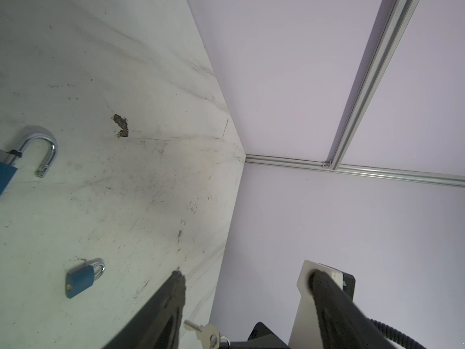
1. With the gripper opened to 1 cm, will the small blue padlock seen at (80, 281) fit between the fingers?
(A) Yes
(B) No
B
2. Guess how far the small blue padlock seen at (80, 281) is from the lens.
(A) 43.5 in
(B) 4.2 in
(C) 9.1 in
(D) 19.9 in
C
